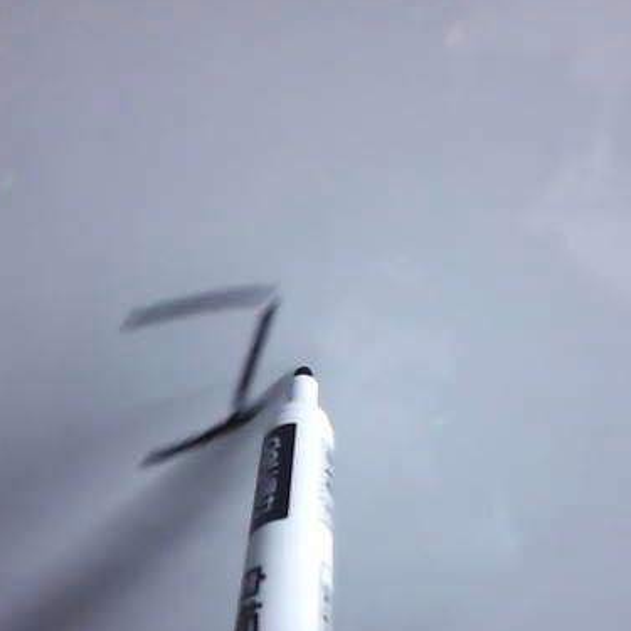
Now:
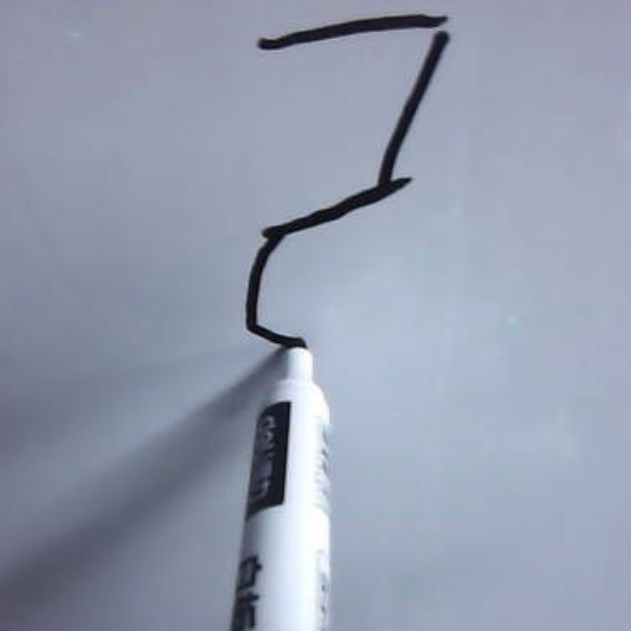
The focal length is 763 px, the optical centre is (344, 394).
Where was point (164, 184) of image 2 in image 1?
[70, 432]
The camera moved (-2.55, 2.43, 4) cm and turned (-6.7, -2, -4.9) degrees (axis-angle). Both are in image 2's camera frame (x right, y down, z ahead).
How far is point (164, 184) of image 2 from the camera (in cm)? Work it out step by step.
In image 1: (70, 432)
Lens distortion: small
With the camera's turn undone = (70, 432) rotated by (6.7, 2, 4.9) degrees = (101, 321)
Disparity in y = 321 − 184 = 137 px
Pixels from centre = 321 − 394 = -73 px
Depth = (focal length × move down − pixels from centre × move ahead) ÷ disparity = (763 × 2.43 − (-73) × 4) ÷ 137 = (1854.09 − (-292)) ÷ 137 = 2146.09 ÷ 137 = 15.7 cm
